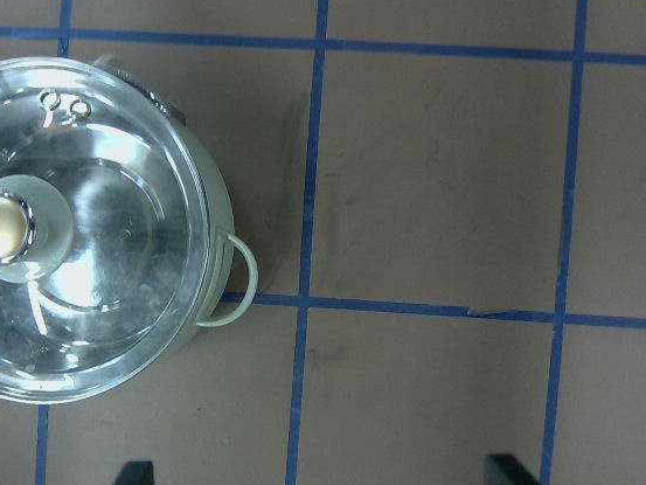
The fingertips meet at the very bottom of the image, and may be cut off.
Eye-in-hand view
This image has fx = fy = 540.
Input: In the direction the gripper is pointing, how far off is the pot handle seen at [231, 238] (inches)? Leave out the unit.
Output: 9.4
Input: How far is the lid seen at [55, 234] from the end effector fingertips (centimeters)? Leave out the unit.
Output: 25.3
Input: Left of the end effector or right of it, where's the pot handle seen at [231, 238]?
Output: left
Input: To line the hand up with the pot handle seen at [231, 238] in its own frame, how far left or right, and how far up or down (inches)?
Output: 1.7 left, 2.3 up
